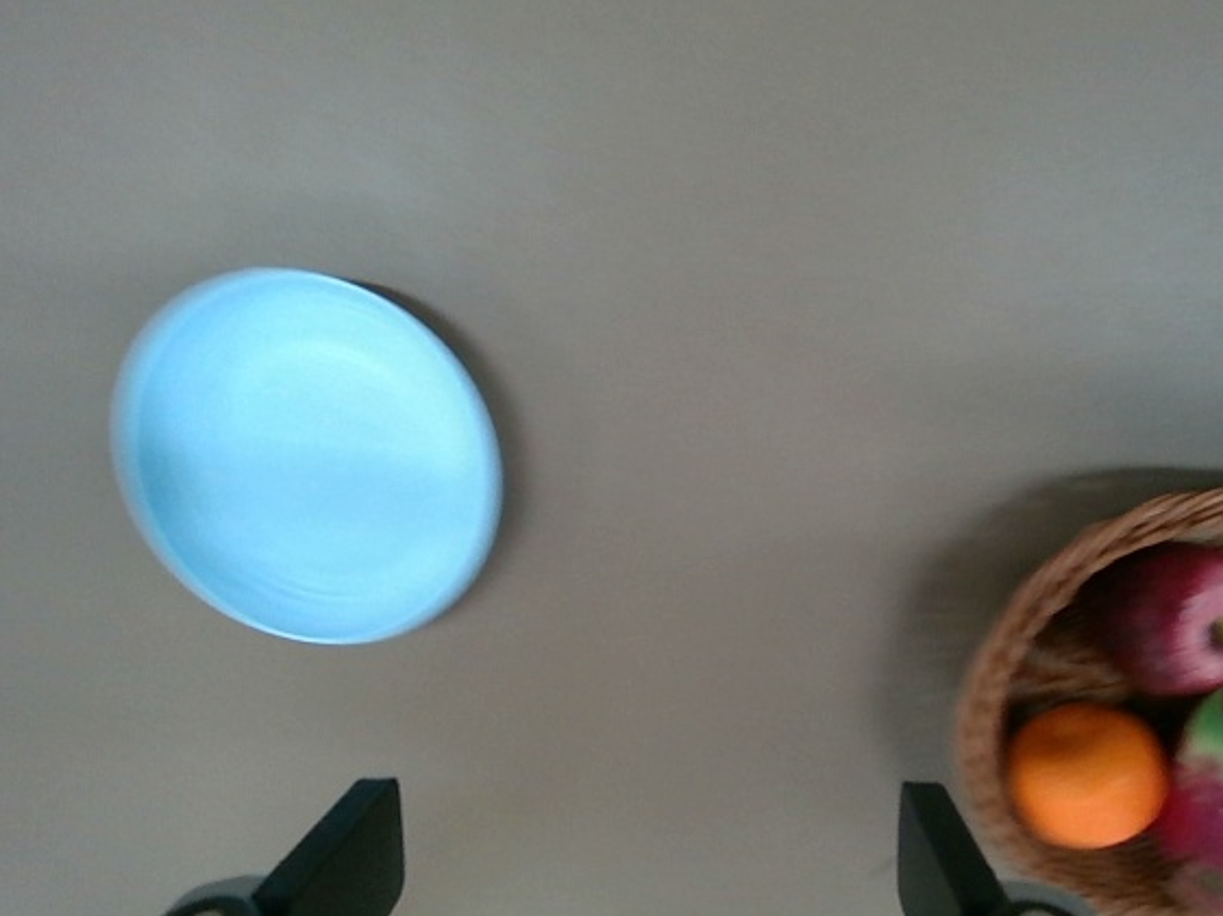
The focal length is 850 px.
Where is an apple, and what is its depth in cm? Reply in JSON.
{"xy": [1182, 612], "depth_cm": 37.4}
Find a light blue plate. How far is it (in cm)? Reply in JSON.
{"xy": [307, 442], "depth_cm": 45.2}
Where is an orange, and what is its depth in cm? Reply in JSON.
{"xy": [1084, 764], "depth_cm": 41.4}
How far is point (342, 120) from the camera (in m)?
0.412
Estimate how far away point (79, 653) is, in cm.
49.9
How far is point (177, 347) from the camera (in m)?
0.431
